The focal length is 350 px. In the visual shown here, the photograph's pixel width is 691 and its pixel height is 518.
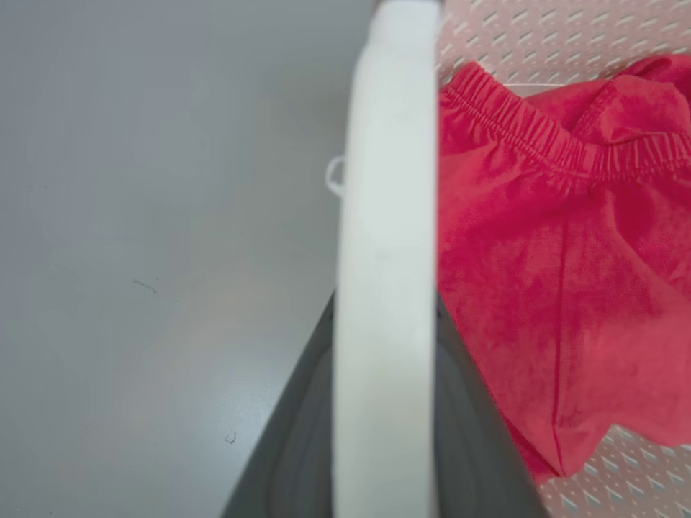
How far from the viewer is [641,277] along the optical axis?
0.106 m

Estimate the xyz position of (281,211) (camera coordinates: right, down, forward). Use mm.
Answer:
(-33, -25, 185)

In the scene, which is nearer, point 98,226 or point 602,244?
point 602,244

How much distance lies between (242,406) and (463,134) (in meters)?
0.173

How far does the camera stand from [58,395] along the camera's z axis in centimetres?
18.6

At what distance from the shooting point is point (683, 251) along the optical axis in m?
0.106

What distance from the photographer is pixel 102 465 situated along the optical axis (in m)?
0.192

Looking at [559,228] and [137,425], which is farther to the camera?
[137,425]

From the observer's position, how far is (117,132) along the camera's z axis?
180 millimetres

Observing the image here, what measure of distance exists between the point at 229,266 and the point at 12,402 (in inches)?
5.18

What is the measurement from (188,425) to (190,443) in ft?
0.033

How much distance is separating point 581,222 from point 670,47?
0.095 m

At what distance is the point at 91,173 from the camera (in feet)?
0.597

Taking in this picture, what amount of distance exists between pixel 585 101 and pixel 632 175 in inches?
1.50

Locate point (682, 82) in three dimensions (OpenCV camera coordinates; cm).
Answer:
(14.9, -7.8, 13.5)

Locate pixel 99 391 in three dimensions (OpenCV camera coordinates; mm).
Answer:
(-126, 68, 187)

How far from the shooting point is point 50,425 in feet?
0.613

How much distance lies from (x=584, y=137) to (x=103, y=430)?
0.878 ft

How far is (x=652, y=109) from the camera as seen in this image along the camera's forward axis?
0.123m

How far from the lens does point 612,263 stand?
11.0 centimetres

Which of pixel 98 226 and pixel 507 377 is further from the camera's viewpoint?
pixel 98 226
